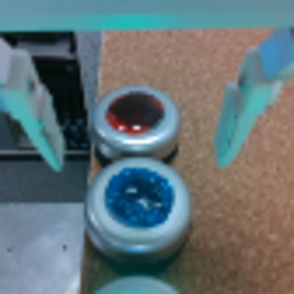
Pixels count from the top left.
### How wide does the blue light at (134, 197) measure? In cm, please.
About 4.0 centimeters across.

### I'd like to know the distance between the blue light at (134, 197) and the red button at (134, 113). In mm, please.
It's about 69 millimeters.

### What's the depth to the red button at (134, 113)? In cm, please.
26.5 centimeters from the camera.

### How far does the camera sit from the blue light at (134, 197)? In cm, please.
It's roughly 22.3 centimeters from the lens.

